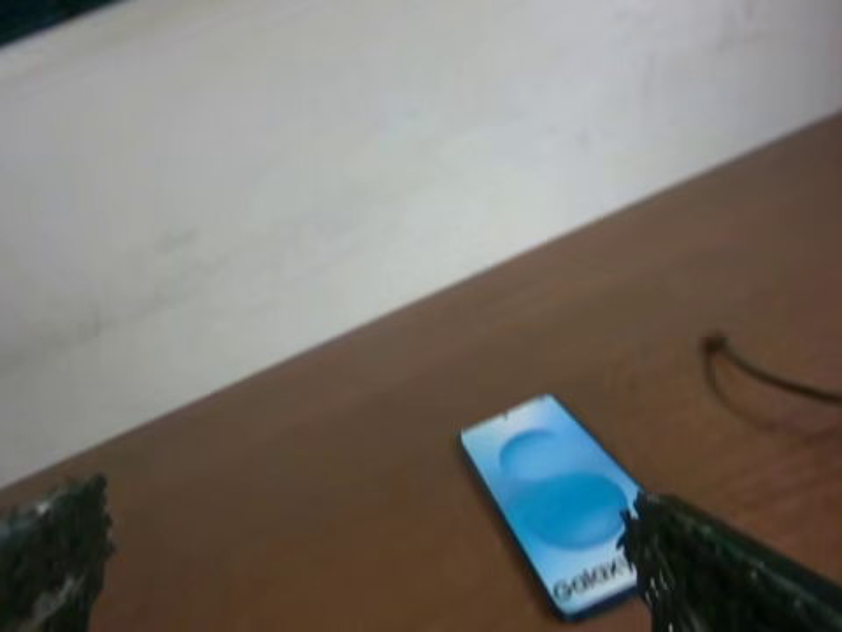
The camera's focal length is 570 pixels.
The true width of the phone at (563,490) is 0.074 meters.
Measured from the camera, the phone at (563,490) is 0.330 meters away.
